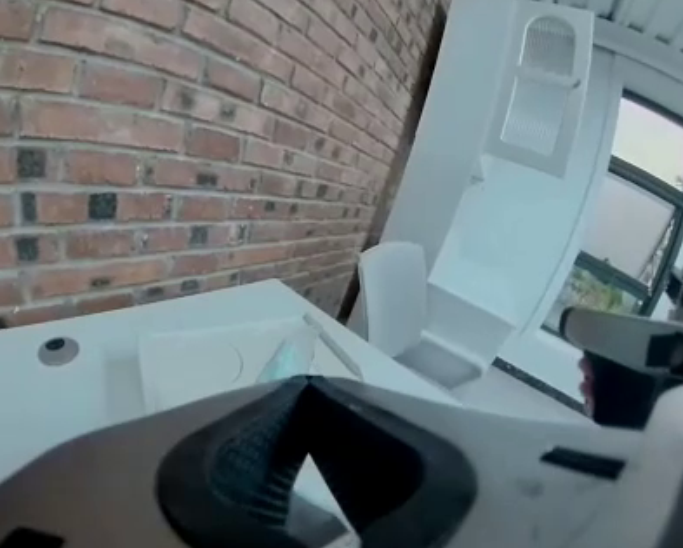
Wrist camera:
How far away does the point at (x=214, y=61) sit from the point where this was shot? 30.7 cm
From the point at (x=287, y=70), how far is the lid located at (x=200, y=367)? 54.2 cm
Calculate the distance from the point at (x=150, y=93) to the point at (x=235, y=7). 20.6 cm
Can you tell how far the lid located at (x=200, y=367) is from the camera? 25.0 cm
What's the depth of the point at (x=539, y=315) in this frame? 187.2 cm
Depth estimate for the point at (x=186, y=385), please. 22.3 cm
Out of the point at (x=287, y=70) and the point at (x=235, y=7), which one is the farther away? The point at (x=287, y=70)
